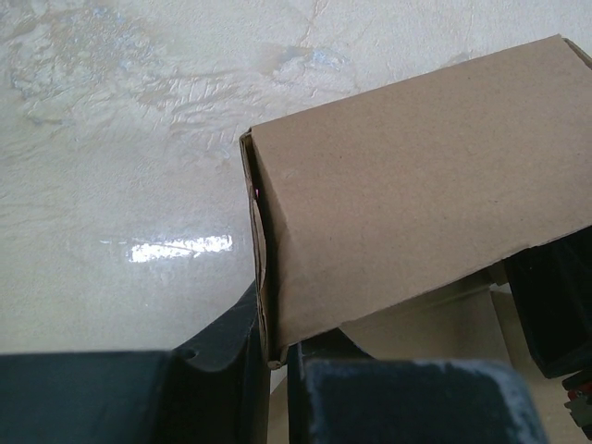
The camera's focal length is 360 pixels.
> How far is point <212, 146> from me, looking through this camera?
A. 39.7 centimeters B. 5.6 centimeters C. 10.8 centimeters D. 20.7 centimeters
D. 20.7 centimeters
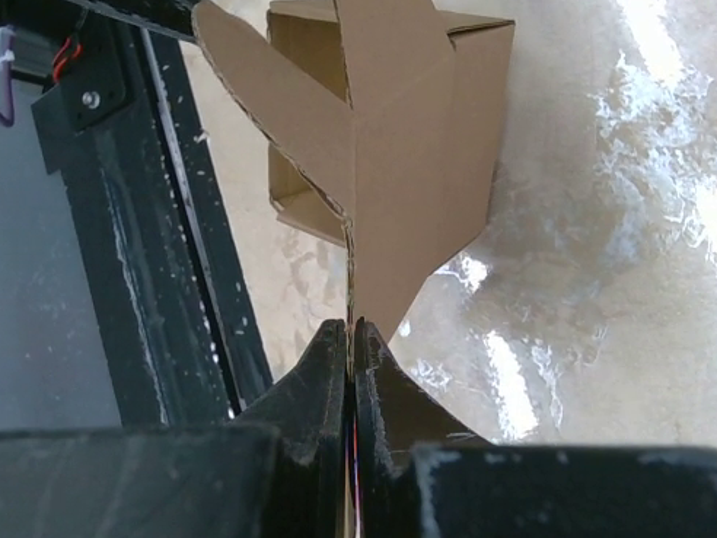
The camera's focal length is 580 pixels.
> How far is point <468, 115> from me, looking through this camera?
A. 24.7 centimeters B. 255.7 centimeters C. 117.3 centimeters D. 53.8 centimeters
A. 24.7 centimeters
